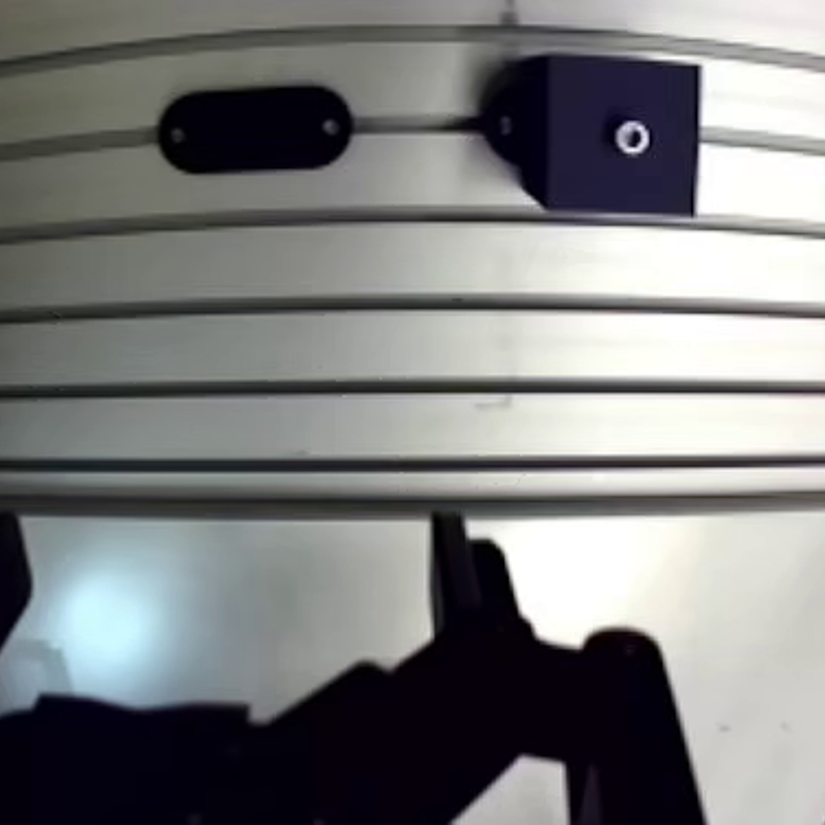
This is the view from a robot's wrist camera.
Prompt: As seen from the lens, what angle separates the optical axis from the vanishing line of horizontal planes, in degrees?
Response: Approximately 70 deg.

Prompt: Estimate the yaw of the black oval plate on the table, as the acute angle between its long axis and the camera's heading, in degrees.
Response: Approximately 89 deg.

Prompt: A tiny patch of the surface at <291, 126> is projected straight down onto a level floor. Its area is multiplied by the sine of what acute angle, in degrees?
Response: Approximately 76 deg.

